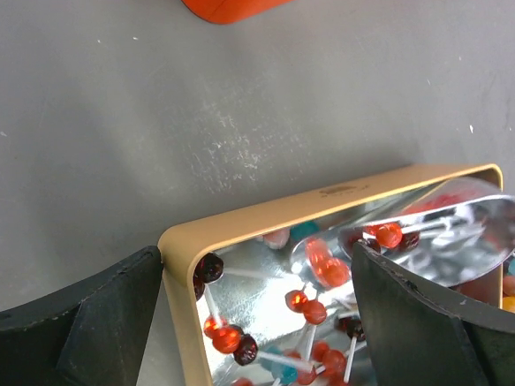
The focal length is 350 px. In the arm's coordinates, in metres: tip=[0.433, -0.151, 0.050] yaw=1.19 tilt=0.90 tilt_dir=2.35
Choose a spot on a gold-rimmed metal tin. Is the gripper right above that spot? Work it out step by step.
Gold-rimmed metal tin: pixel (177, 280)
Where the gripper would land: (234, 245)
Error right in the image: about -0.034 m
Error up in the image: about -0.007 m
Image right, in the arm's axes = (cos(yaw), sin(yaw)) = (cos(1.19), sin(1.19)) = (0.372, 0.928)
Image up, in the arm's axes = (-sin(yaw), cos(yaw)) = (-0.928, 0.372)
Move = error right * image right + error up * image up = -0.034 * (0.372, 0.928) + (-0.007) * (-0.928, 0.372) = (-0.006, -0.034) m
New position = tip + move = (0.433, -0.151) + (-0.006, -0.034) = (0.427, -0.185) m
Length of the move = sqrt((-0.006)^2 + (-0.034)^2) = 0.035 m
Lined up (within 0.02 m)? 0.035 >= 0.02, so no
